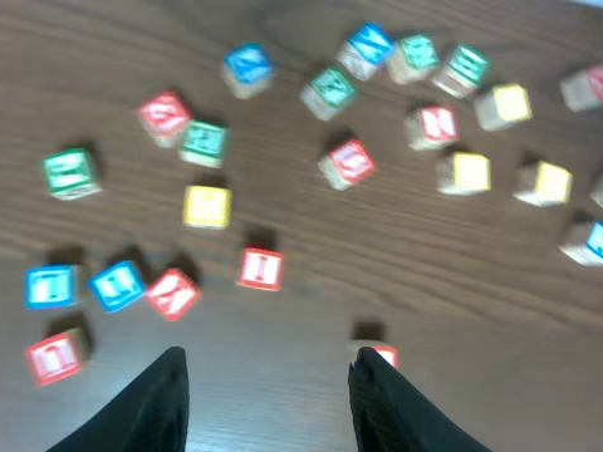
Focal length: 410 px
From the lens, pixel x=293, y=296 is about 36.1cm away.
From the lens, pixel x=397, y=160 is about 39.8cm away.
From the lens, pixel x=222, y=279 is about 34.8cm away.
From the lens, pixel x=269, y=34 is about 38.2cm away.
